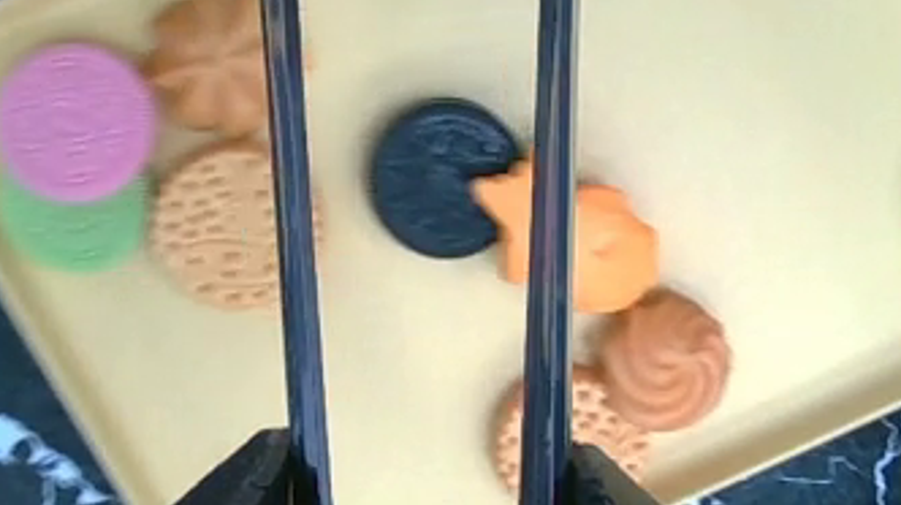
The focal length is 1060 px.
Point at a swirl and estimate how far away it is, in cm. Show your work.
Position in the image: (663, 357)
Edges: (619, 410), (713, 316)
Apparent size = sqrt((713 - 619)^2 + (410 - 316)^2) = 133 px
True size ≈ 4.0 cm
Depth = focal length * true size / apparent size = 1060 * 4.0 / 133 = 31.9 cm
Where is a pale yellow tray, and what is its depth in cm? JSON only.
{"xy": [812, 4], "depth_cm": 30.5}
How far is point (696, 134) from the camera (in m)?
0.313
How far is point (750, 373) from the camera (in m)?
0.335
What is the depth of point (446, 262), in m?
0.319
